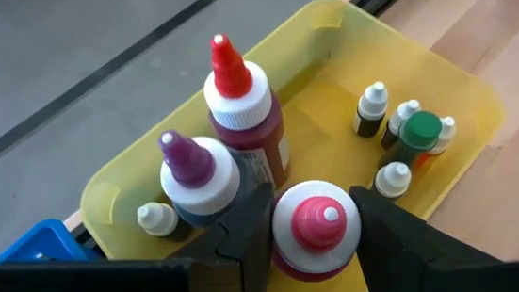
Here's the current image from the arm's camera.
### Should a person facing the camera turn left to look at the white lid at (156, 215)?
no

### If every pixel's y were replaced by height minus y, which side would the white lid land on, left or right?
left

